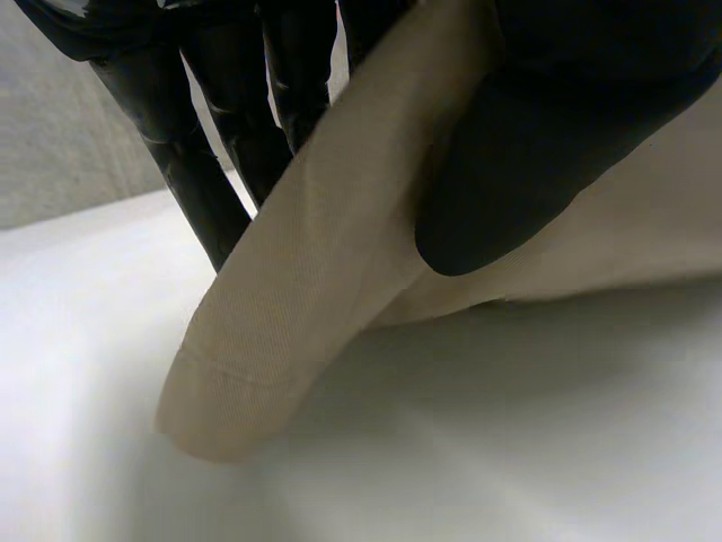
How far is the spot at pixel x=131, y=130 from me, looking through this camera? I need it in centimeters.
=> About 57cm.
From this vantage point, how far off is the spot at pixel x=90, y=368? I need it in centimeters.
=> About 21cm.
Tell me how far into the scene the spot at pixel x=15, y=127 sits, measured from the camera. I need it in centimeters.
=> About 49cm.
